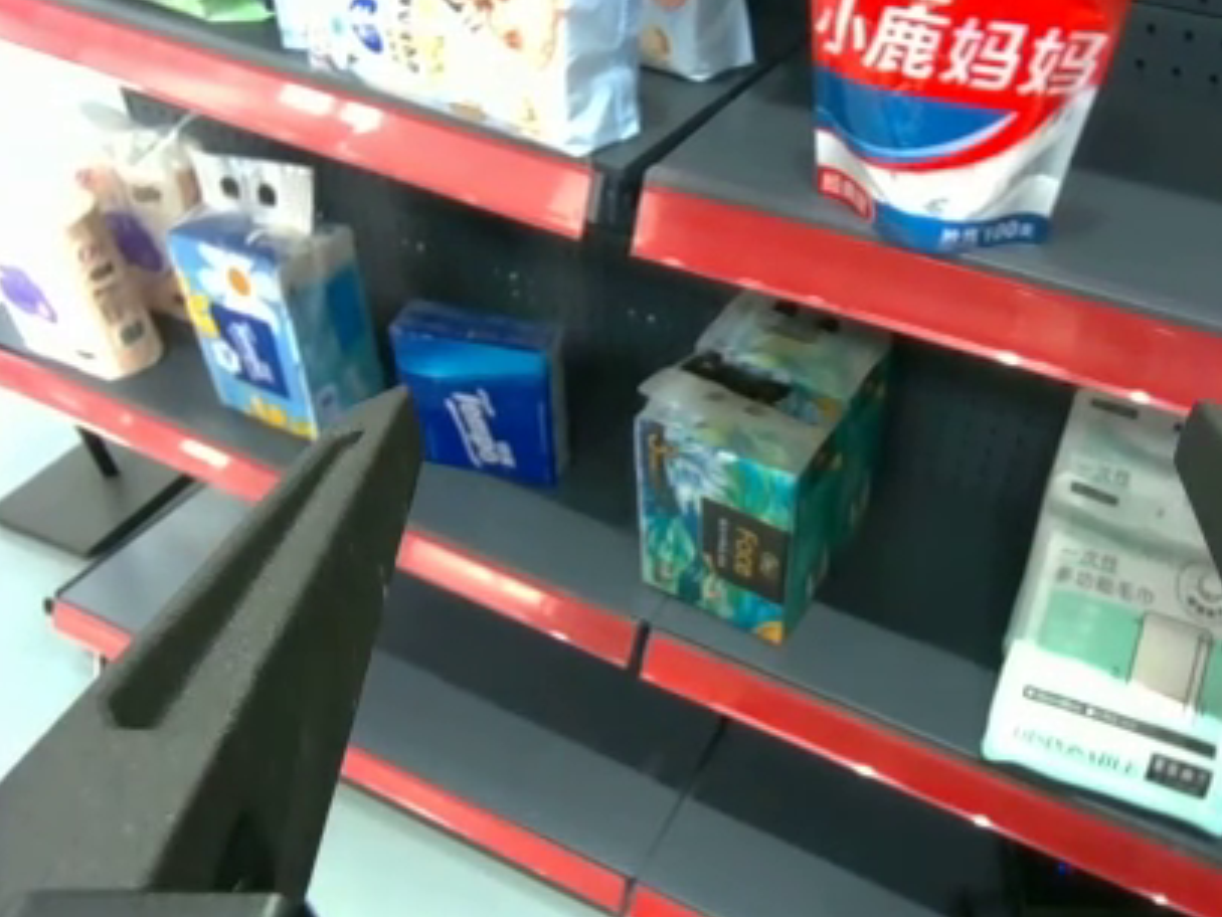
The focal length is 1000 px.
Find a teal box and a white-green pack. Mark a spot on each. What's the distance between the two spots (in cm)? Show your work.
Teal box: pixel (273, 291), depth ≈ 80.5 cm
White-green pack: pixel (1126, 695), depth ≈ 71.3 cm
Difference across the image ≈ 72.4 cm
Depth difference = 80.5 - 71.3 = 9.2 cm
Straight-line distance = √(difference across the image² + depth difference²) = √(72.4² + 9.2²) = 73.0 cm
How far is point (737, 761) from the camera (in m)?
1.091
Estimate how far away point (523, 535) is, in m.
0.856
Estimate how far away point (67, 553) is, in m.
1.328
